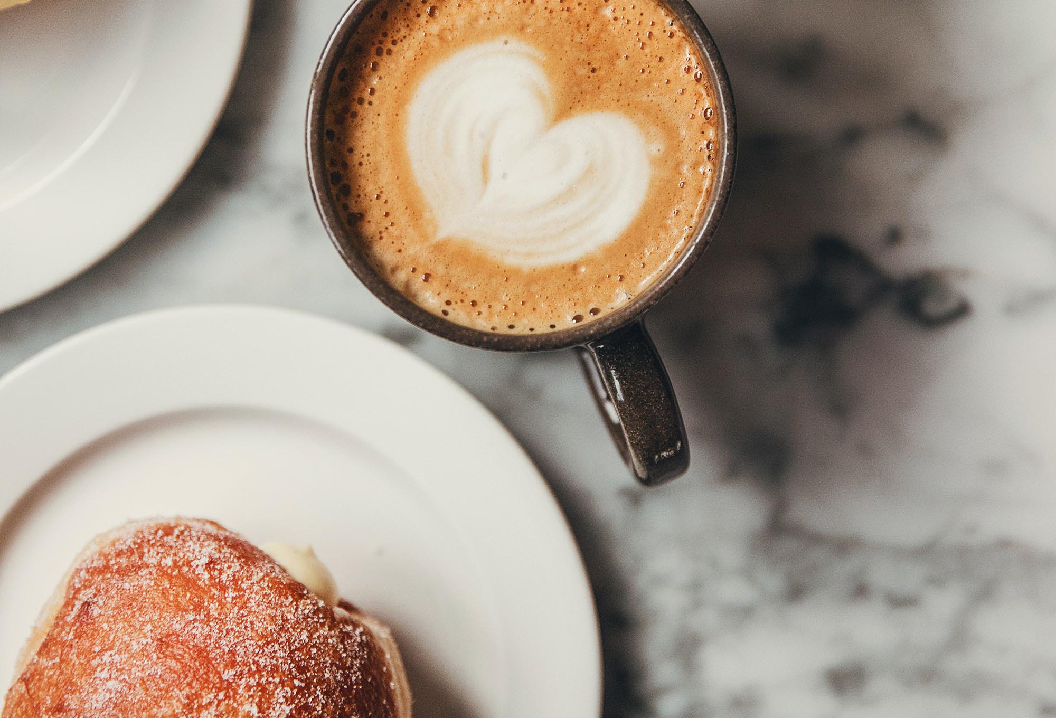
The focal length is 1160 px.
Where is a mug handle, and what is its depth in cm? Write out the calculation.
Pixel: (637, 402)
Opposite edges: (609, 334), (668, 480)
Span in the image = √((668 - 609)² + (480 - 334)²) = 157 px
Physical span ≈ 3.1 cm
Distance = focal length · physical span / span in the image = 1160 · 3.1 / 157 = 22.9 cm
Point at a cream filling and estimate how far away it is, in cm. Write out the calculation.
Pixel: (304, 569)
Opposite edges: (268, 541), (339, 597)
Span in the image = √((339 - 268)² + (597 - 541)²) = 90 px
Physical span ≈ 2.1 cm
Distance = focal length · physical span / span in the image = 1160 · 2.1 / 90 = 27.1 cm
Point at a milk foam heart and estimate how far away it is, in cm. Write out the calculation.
Pixel: (520, 158)
Opposite edges: (415, 91), (626, 228)
Span in the image = √((626 - 415)² + (228 - 91)²) = 252 px
Physical span ≈ 5.2 cm
Distance = focal length · physical span / span in the image = 1160 · 5.2 / 252 = 23.9 cm
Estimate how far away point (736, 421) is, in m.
0.291
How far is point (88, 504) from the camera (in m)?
0.281
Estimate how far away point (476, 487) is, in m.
0.273
